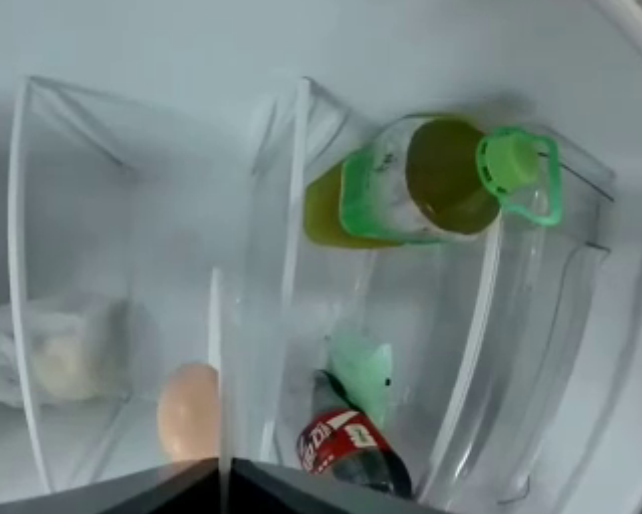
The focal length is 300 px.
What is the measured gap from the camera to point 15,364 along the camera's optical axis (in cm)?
22.0

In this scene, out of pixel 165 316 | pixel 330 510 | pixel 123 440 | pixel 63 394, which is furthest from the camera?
pixel 165 316

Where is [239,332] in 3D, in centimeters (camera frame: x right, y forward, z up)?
(-13.2, 47.7, -12.3)

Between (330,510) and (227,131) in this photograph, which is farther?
(227,131)

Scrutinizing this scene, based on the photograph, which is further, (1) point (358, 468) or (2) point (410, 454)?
(2) point (410, 454)

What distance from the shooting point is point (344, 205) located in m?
0.306

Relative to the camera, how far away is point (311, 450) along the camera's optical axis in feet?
0.963

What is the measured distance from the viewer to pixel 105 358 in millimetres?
328

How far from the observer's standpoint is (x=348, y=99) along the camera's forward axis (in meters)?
0.237

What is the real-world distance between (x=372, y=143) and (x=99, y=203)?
1.336 feet

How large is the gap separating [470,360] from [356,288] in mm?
254

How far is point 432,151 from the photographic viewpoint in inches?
8.54

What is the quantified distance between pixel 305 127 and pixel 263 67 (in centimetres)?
5.1

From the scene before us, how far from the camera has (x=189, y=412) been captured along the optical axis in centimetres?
12.3

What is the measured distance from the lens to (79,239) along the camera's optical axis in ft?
1.275

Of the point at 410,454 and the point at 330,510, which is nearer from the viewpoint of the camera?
the point at 330,510

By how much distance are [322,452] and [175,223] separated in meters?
0.386

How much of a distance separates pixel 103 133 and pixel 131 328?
1.013 ft

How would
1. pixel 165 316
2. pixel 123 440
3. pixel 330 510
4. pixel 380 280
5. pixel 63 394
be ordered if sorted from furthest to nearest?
pixel 380 280, pixel 165 316, pixel 123 440, pixel 63 394, pixel 330 510

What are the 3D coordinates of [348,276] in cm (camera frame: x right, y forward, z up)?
(4.3, 49.0, -2.9)

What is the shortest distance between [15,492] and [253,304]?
0.428 meters

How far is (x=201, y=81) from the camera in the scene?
20.8 centimetres

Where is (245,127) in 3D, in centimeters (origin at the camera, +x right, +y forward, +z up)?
(-7.0, 29.9, 13.3)
